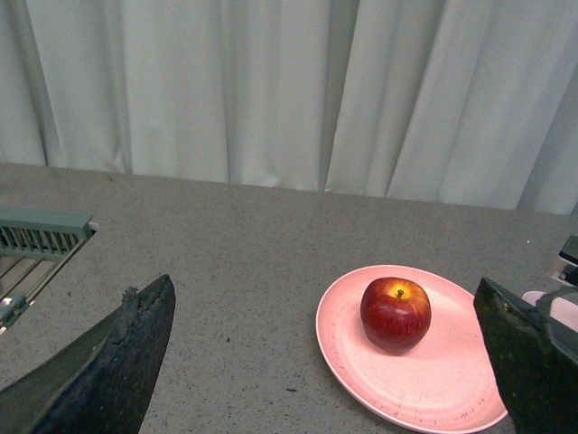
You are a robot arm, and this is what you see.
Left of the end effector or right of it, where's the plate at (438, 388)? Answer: right
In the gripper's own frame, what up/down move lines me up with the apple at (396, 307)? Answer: 20.2cm down
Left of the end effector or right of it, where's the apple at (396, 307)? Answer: right
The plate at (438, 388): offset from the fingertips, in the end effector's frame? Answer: 15.1cm right; 27.8cm down; 16.3cm forward
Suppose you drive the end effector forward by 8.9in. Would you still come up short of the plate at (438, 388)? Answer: nope
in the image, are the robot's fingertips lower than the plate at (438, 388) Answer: nope
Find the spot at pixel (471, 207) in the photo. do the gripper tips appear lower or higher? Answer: lower
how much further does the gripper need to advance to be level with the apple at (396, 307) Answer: ~20.6cm
